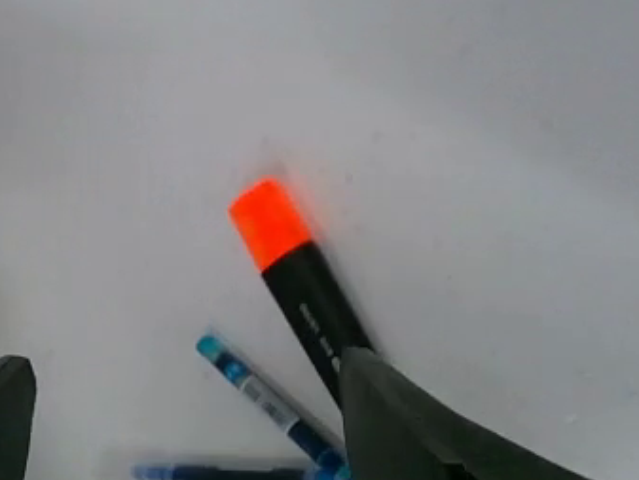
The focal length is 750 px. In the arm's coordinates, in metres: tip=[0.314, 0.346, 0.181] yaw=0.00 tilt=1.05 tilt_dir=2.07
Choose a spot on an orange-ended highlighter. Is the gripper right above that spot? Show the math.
Orange-ended highlighter: at (294, 270)
Going straight down, the gripper lands at: (476, 319)
Gap right in the image ≈ -0.067 m
Gap up in the image ≈ 0.018 m
Image right, in the arm's axes = (cos(yaw), sin(yaw)) = (cos(0.00), sin(0.00)) = (1.000, 0.000)
Image up, in the arm's axes = (-sin(yaw), cos(yaw)) = (0.000, 1.000)
Move = gap right * image right + gap up * image up = -0.067 * (1.000, 0.000) + 0.018 * (0.000, 1.000) = (-0.067, 0.018) m
Target = tip + move = (0.314, 0.346) + (-0.067, 0.018) = (0.247, 0.364) m
Distance to move = sqrt((-0.067)^2 + 0.018^2) = 0.069 m
Lined up (within 0.02 m)? 0.069 >= 0.02, so no
